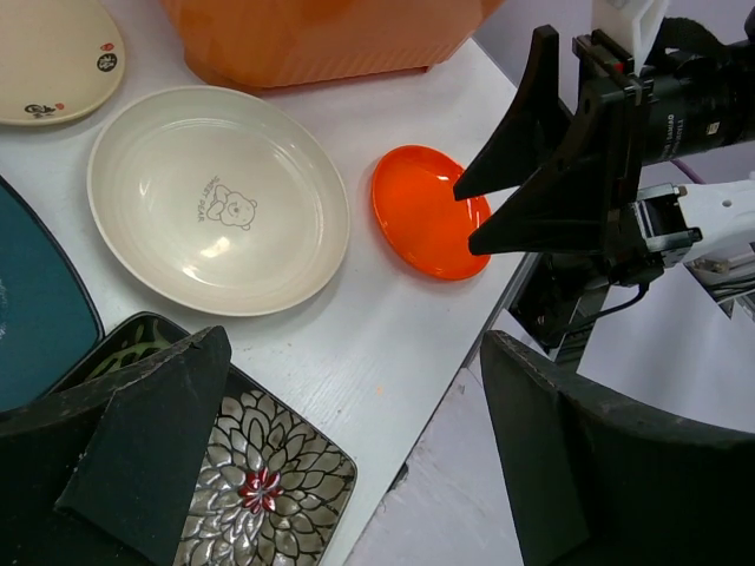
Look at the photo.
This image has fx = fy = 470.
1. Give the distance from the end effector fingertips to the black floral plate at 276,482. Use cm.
20.9 centimetres.
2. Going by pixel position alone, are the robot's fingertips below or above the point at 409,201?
Below.
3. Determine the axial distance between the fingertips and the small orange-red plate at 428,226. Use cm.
27.0 centimetres.
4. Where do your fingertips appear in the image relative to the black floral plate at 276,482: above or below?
Above.
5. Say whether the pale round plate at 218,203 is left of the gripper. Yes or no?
Yes.
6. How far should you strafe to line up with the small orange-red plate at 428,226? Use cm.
6.5 centimetres to the right.
